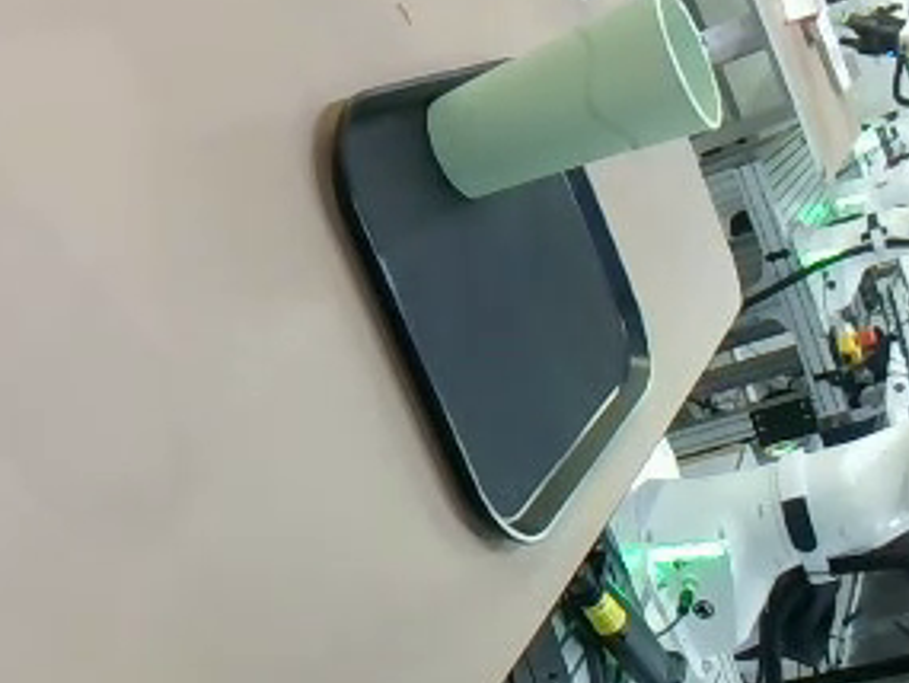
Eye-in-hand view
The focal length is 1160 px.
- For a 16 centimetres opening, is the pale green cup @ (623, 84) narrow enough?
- Yes
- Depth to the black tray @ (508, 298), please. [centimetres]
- It's roughly 70.8 centimetres from the lens.
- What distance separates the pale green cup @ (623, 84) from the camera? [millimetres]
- It's roughly 582 millimetres from the lens.
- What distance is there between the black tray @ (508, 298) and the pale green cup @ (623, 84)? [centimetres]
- roughly 16.7 centimetres
